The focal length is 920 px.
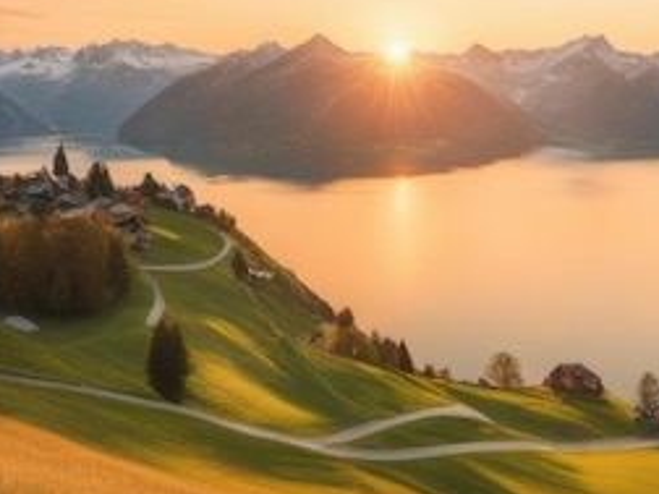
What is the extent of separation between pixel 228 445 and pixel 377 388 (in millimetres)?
36331

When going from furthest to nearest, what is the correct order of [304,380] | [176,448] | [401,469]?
[304,380] > [401,469] > [176,448]

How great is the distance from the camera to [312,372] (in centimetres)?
7942

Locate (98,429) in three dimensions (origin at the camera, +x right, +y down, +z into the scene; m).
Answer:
(-9.13, 7.39, 41.03)

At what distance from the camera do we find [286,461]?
149 ft

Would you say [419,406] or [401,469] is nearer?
[401,469]

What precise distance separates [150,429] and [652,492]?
106 ft

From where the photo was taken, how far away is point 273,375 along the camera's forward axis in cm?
7483

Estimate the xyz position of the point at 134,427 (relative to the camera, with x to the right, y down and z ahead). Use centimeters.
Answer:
(-825, 787, 4394)

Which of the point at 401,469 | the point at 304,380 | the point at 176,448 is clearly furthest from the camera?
the point at 304,380

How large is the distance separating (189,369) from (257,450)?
16.7 m

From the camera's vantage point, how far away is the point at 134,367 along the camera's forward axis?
68542 millimetres

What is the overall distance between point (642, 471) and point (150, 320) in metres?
43.8

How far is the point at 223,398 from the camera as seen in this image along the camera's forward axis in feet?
209

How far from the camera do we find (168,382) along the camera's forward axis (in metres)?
59.7

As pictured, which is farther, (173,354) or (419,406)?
(419,406)

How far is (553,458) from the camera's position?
64126mm

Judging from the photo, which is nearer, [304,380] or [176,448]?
[176,448]

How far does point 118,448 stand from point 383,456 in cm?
2031

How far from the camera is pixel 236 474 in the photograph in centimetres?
4028

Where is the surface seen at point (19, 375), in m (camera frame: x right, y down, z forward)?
(-15.60, 6.48, 52.48)

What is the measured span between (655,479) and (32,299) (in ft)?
179

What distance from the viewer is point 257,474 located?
41270mm
